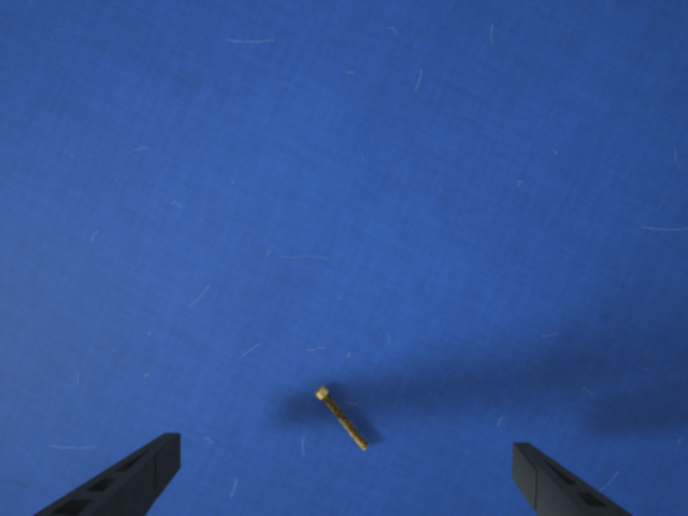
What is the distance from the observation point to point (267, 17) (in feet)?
0.45

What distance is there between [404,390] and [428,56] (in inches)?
4.61

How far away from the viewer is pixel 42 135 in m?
0.14

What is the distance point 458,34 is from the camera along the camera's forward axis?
137 mm

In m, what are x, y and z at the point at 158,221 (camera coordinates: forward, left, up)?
(0.141, 0.066, 0.013)

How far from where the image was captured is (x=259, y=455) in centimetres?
14.2

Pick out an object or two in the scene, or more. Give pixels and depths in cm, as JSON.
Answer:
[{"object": "bolt", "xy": [341, 416], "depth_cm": 13.8}]

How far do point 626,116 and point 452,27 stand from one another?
67mm

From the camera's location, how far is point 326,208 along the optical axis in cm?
14.0

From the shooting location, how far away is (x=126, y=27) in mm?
139

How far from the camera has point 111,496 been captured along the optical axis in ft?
0.29

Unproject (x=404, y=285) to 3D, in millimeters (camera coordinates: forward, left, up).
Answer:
(140, -21, -10)

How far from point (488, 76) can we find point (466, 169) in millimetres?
33

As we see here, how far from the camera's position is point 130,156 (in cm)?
14.1

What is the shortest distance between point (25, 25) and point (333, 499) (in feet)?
0.66
